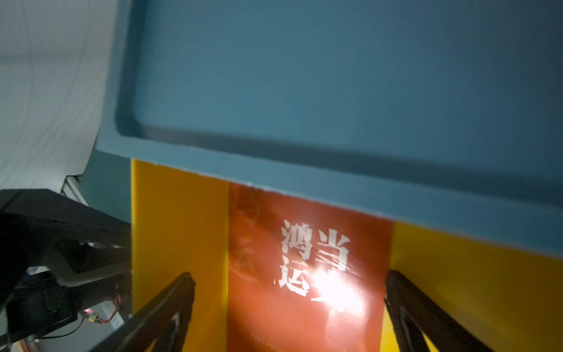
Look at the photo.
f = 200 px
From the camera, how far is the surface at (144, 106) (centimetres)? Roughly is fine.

Around 6 cm.

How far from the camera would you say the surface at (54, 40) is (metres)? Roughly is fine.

Around 0.39 m.

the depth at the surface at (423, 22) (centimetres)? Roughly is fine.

Around 4 cm.

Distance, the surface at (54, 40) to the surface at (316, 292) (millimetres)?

Around 629 mm.

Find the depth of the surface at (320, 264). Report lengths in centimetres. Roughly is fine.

Around 11 cm.

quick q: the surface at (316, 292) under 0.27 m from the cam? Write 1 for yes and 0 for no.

1

